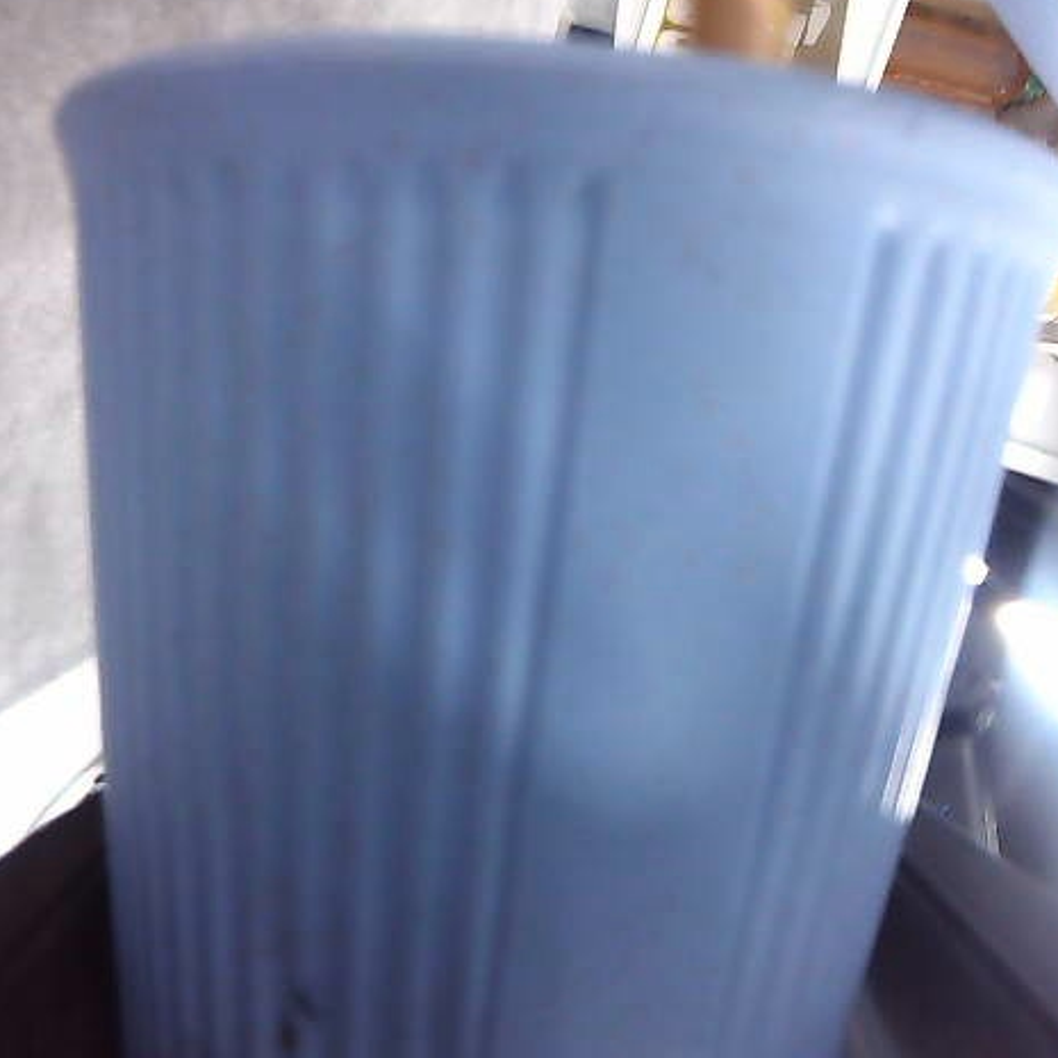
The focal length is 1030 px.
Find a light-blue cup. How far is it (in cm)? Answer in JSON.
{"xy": [547, 392], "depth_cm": 5.7}
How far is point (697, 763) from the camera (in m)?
0.064
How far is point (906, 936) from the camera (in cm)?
8.0
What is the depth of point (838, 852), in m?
0.072
